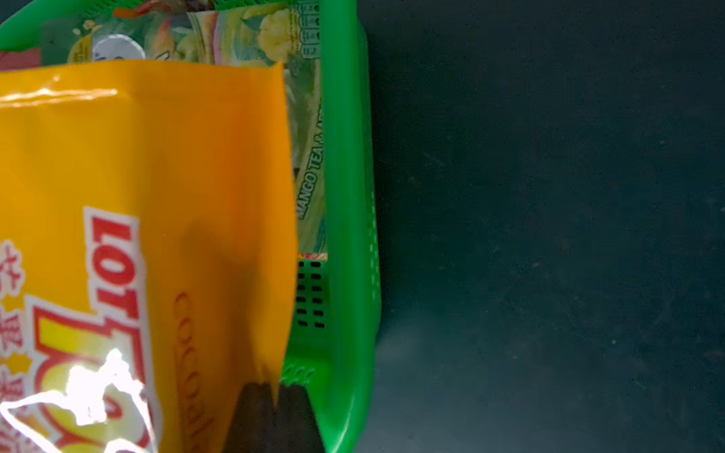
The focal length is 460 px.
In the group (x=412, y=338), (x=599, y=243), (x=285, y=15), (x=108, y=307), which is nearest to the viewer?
(x=108, y=307)

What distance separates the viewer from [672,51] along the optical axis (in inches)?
8.93

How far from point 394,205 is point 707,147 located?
13.1 cm

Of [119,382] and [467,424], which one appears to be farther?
[467,424]

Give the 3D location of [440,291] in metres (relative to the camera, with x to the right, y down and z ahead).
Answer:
(0.036, 0.030, 0.260)

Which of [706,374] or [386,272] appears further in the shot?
[386,272]

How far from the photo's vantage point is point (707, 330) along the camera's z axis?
8.76 inches

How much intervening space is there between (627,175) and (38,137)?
234 millimetres

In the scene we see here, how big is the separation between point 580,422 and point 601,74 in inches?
5.68

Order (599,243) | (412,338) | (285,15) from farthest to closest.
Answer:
(412,338), (599,243), (285,15)

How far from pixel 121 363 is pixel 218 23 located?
7.04 inches

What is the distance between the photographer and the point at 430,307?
262 mm

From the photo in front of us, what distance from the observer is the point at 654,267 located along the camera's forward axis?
229 millimetres

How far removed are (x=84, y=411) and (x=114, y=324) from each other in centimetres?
2.0

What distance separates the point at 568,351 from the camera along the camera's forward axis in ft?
0.786

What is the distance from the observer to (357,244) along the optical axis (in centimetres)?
18.0

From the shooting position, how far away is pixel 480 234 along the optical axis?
0.833 ft

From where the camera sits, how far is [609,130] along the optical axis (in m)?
0.235

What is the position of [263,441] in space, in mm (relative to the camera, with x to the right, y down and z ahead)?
(-17, 33, 78)

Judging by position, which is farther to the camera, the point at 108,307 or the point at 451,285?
the point at 451,285

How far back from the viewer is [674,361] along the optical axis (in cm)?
22.7

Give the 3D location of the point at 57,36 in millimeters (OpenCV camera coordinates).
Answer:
(-188, -108, 236)

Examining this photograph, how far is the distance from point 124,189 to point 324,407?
132mm
